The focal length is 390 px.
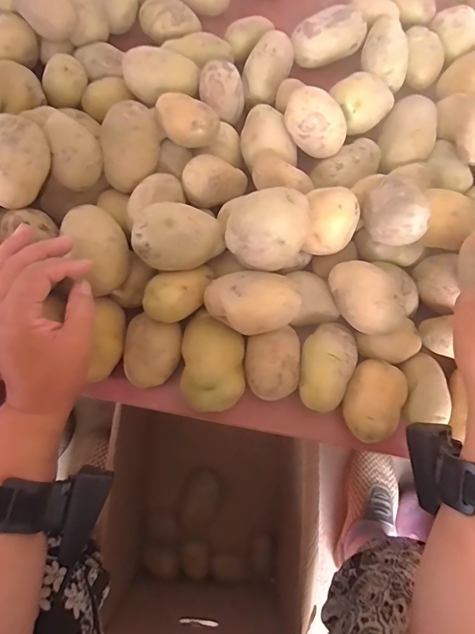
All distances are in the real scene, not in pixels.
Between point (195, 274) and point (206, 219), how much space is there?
0.171 feet

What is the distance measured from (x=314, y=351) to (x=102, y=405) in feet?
1.806

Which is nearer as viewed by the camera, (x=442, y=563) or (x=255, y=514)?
(x=442, y=563)

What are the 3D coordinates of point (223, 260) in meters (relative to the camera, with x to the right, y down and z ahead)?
(-0.015, -0.057, 0.402)

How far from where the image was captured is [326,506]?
0.757m

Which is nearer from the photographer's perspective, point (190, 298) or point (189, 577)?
point (190, 298)

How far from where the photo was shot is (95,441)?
74.1cm

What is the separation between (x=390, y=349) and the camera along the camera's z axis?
0.387 m

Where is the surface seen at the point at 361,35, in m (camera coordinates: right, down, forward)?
(0.148, -0.336, 0.492)

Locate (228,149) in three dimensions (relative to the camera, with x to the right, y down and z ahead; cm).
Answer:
(-1.0, -18.1, 43.7)

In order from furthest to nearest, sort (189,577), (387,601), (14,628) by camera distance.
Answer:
(189,577)
(387,601)
(14,628)

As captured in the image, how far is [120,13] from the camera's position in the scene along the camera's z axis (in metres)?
0.489

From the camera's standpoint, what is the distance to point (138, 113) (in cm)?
39.8

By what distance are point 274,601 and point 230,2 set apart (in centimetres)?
88.8

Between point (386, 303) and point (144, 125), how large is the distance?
292 millimetres

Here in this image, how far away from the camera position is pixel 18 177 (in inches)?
13.46

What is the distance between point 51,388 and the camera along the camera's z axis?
0.957 feet

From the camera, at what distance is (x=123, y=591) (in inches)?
23.36

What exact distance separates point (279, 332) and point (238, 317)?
2.15 inches

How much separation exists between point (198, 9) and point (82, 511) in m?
0.592

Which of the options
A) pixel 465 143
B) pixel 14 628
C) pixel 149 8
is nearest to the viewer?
pixel 14 628

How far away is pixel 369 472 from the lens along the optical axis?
74.0cm
